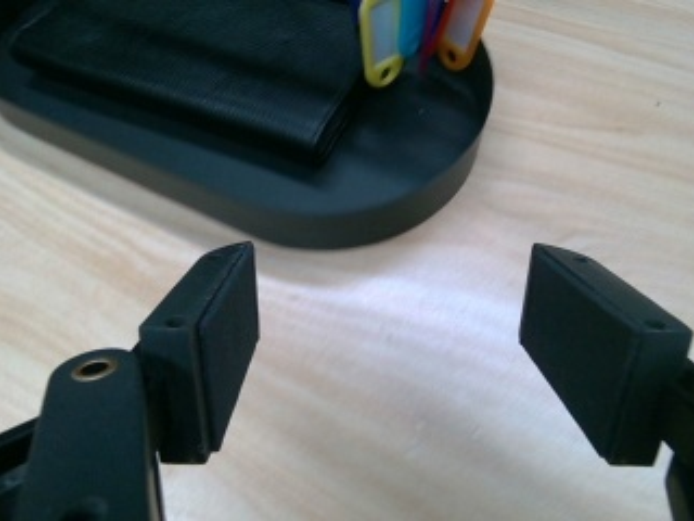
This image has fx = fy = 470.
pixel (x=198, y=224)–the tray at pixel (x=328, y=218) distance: 7.0 cm
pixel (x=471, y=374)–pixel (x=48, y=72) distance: 26.4 cm
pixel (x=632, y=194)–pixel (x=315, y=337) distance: 15.7 cm
